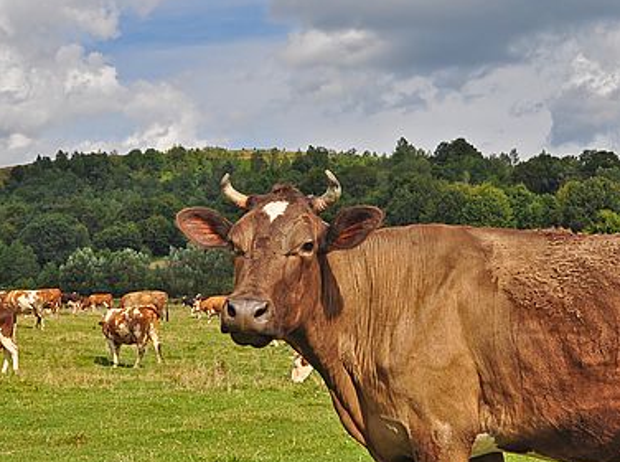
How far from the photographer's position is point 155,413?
2150cm

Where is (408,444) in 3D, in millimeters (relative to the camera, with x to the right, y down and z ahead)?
(741, 1614, 7995)

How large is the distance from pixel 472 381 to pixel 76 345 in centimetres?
3436

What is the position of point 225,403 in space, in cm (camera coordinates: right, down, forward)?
(-183, 372, 2293)

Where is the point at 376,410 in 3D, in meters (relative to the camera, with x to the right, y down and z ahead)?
(0.50, 1.35, 8.00)

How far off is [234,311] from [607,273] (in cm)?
267

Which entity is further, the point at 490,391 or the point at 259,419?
the point at 259,419

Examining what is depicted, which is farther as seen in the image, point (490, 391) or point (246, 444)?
point (246, 444)

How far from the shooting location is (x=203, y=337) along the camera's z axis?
46.1 metres

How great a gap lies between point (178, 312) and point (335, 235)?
62478 mm

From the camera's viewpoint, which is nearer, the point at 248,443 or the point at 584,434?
the point at 584,434

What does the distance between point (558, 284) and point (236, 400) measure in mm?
16488

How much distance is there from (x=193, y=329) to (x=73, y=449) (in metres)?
34.9

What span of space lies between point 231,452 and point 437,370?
9645mm

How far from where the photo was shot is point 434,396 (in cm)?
769

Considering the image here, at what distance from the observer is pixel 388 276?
26.8ft

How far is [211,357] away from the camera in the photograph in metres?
36.2

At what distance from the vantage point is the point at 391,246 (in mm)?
8324

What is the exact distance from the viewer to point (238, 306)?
7326 mm

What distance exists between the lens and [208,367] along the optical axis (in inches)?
1214

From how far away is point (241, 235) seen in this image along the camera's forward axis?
7.79 m
